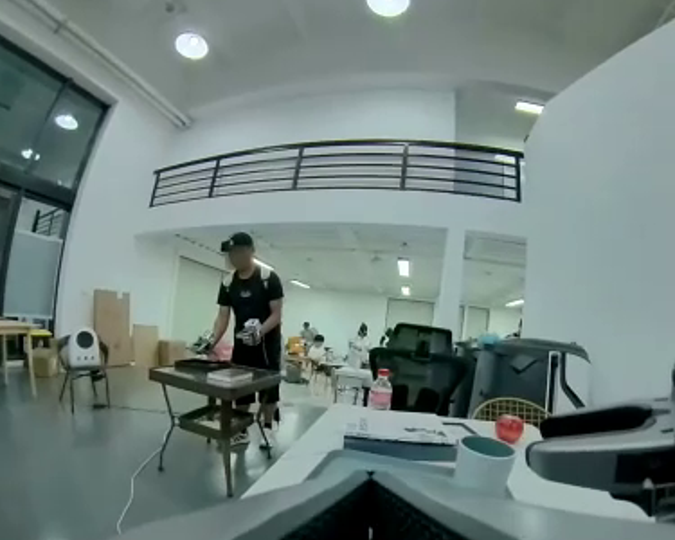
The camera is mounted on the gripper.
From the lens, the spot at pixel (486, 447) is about 28 centimetres away.
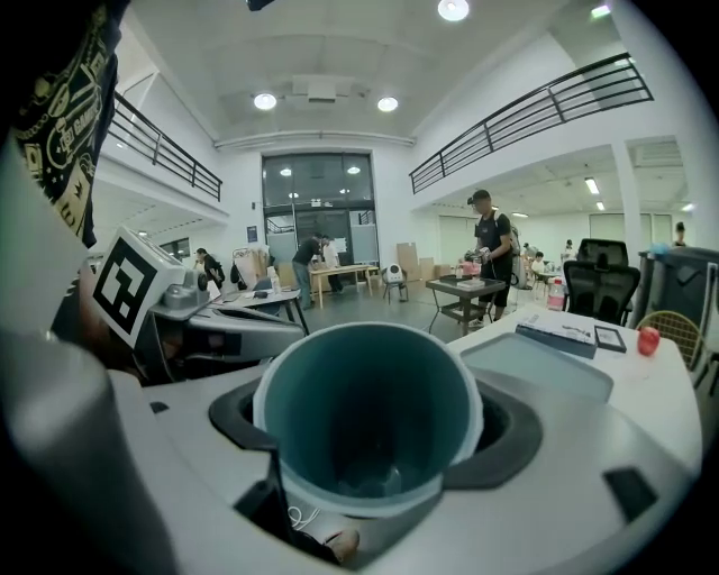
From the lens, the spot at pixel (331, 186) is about 486 centimetres away.
